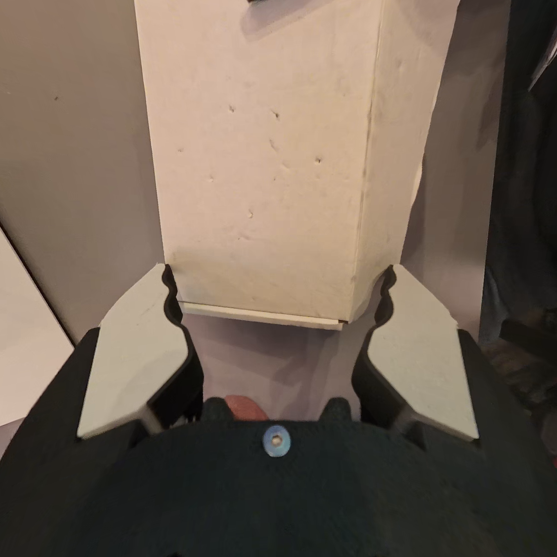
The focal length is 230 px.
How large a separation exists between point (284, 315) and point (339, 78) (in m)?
0.104

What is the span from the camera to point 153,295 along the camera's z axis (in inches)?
3.76

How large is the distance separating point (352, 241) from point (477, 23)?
253mm

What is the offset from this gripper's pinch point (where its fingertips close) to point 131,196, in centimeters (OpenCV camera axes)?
(-10.1, -4.6, 1.7)

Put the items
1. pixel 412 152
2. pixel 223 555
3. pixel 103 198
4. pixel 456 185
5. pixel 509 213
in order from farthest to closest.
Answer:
pixel 509 213, pixel 456 185, pixel 103 198, pixel 412 152, pixel 223 555

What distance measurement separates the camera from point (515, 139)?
0.230 meters

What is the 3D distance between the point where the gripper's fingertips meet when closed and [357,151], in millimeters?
71

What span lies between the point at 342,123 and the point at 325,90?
0.014 metres

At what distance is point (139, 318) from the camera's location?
0.085 metres

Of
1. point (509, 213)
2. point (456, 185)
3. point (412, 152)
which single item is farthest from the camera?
point (509, 213)

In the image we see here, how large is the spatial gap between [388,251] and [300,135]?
75 millimetres

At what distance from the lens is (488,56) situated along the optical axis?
8.08 inches

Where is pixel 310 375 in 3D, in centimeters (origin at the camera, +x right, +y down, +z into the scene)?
(3.3, 10.1, 24.2)

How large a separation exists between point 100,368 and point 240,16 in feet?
0.452

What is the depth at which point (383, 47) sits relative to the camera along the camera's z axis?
3.39 inches

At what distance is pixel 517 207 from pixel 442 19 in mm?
237

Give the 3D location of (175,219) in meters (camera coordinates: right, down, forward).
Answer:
(-0.055, -0.031, 0.123)

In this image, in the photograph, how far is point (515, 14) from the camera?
0.673ft

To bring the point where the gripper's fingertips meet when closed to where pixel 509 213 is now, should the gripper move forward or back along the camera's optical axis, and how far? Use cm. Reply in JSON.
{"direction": "forward", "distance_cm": 11.1}

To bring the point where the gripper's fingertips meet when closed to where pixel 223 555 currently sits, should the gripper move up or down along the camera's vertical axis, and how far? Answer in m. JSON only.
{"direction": "down", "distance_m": 0.053}

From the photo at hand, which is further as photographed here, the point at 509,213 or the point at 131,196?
the point at 509,213

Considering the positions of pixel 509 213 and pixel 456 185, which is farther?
pixel 509 213

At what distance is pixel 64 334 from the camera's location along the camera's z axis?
0.167 metres

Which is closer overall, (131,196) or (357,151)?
(357,151)

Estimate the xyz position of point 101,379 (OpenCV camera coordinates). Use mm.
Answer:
(-49, 28, 65)

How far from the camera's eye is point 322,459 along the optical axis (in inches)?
1.82

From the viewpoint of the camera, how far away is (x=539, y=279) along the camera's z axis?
10.83 inches
